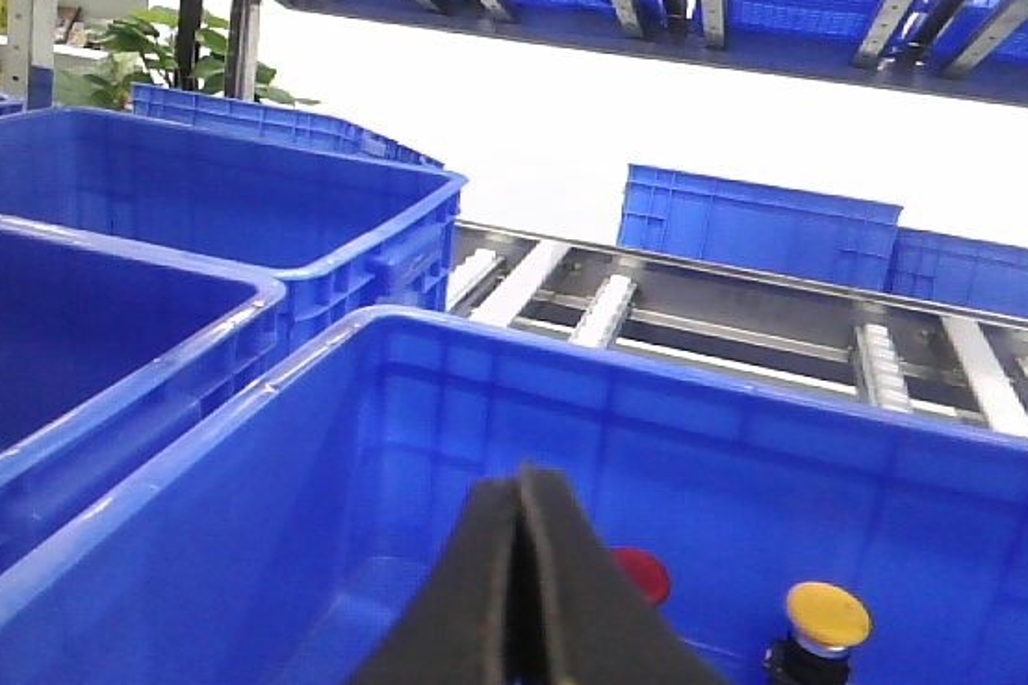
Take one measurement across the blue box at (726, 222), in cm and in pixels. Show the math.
Real span ≈ 31.1 cm
Endpoints: (624, 206), (892, 248)
Apparent span = √((892 - 624)² + (248 - 206)²) = 271 px
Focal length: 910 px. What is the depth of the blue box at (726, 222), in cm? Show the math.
Distance from the camera = focal length × real span / apparent span = 910 × 31.1 / 271 = 104.4 cm
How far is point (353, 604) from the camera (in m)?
0.487
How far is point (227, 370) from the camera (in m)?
0.442
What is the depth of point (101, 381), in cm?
54.0
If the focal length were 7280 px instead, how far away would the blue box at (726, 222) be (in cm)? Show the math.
Distance from the camera = focal length × real span / apparent span = 7280 × 31.1 / 271 = 835.5 cm
